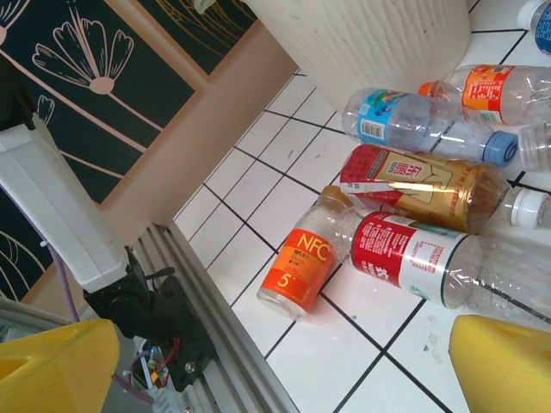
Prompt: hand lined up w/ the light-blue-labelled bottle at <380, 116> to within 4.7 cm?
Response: no

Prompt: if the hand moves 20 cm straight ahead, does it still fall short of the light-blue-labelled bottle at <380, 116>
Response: yes

